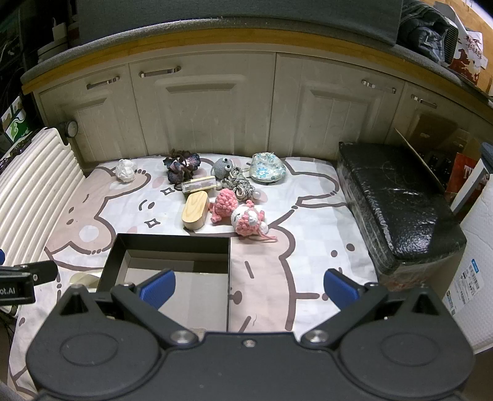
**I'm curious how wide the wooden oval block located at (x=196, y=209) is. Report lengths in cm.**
approx. 4.7 cm

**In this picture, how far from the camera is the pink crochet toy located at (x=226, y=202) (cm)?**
approx. 42.5 cm

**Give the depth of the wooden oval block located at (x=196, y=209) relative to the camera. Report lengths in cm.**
approx. 44.2 cm

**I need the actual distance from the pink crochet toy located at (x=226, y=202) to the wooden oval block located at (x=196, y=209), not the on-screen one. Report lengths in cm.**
approx. 6.6 cm

